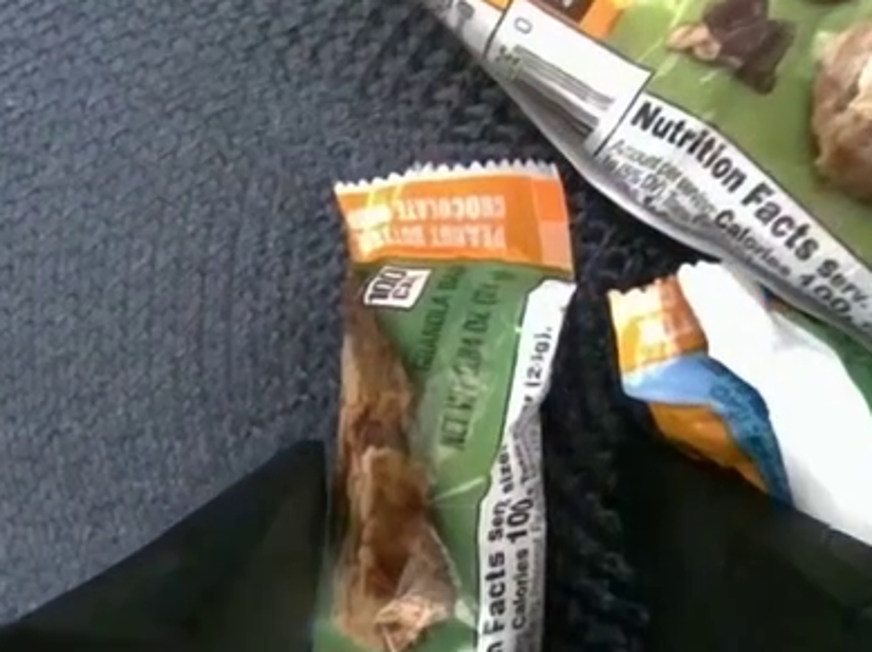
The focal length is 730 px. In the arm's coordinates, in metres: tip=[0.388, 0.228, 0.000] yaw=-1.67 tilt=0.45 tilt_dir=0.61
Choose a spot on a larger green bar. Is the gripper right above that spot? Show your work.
Larger green bar: at (801, 92)
Going straight down, the gripper lands at: (473, 466)
Gap right in the image ~ 0.041 m
Gap up in the image ~ 0.046 m
Image right, in the arm's axes = (cos(yaw), sin(yaw)) = (cos(-1.67), sin(-1.67)) = (-0.099, -0.995)
Image up, in the arm's axes = (-sin(yaw), cos(yaw)) = (0.995, -0.099)
Move = gap right * image right + gap up * image up = 0.041 * (-0.099, -0.995) + 0.046 * (0.995, -0.099) = (0.042, -0.045) m
Target = tip + move = (0.388, 0.228) + (0.042, -0.045) = (0.430, 0.183) m
Distance to move = sqrt(0.042**2 + (-0.045)**2) = 0.062 m
Lined up (within 0.02 m)? 0.062 >= 0.02, so no
